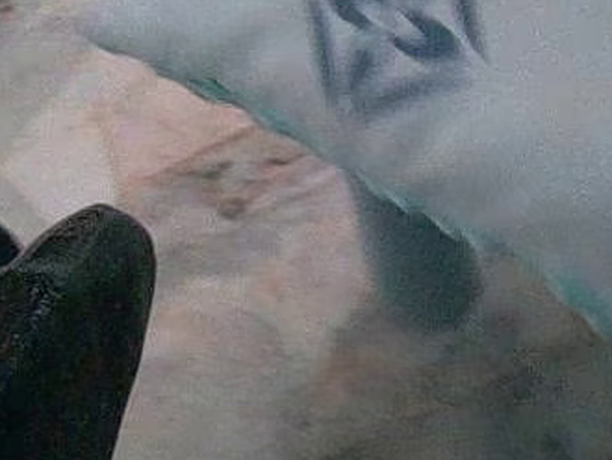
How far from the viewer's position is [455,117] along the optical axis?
0.196 meters

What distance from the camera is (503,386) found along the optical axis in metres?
0.524

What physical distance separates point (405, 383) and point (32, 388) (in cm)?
50.1

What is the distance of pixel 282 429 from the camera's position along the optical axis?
565mm

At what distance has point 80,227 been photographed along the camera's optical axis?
90mm

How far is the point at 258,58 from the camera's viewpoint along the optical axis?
0.235 metres

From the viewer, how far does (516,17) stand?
193mm

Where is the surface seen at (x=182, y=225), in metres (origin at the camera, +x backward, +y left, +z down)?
(-0.687, 0.112, -0.005)

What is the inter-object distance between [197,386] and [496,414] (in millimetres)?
233

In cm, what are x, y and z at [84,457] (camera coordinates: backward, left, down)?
(-8.0, 2.3, 2.3)

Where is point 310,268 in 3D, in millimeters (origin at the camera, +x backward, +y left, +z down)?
(-621, -4, 30)

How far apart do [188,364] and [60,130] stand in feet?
1.072

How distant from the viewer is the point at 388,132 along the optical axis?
0.210 meters

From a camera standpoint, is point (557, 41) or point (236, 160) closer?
point (557, 41)

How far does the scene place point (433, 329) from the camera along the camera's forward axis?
560mm

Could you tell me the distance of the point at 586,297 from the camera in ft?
0.579

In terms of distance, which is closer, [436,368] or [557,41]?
[557,41]

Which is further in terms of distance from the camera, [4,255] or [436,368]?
[436,368]

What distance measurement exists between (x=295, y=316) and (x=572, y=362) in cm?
21.2

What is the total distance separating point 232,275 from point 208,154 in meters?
0.137

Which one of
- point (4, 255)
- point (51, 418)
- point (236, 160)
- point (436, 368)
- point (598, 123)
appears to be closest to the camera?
point (51, 418)

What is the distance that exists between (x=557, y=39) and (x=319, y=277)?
17.32 inches

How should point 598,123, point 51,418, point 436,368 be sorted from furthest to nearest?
point 436,368
point 598,123
point 51,418
